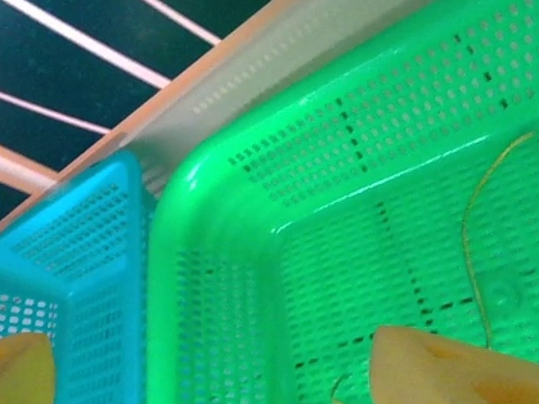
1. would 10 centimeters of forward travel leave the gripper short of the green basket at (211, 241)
yes
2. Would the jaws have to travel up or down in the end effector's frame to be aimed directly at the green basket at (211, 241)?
down
